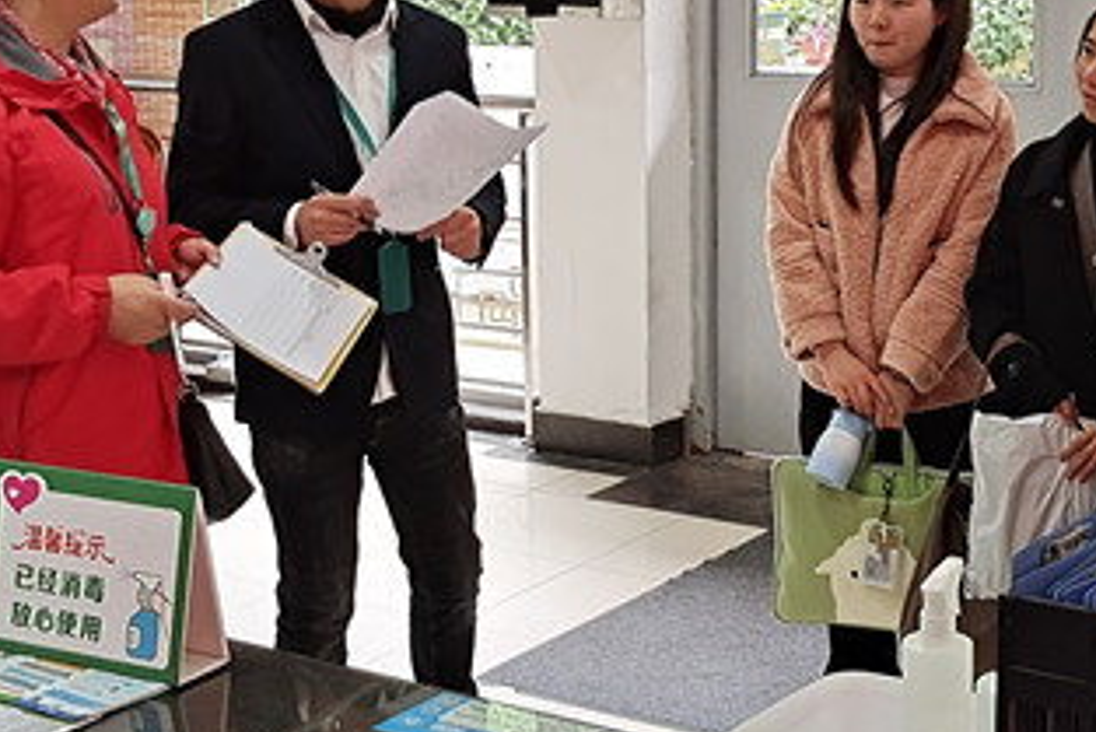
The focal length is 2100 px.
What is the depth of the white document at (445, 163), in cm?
272.0
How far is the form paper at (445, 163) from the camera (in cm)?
272.0
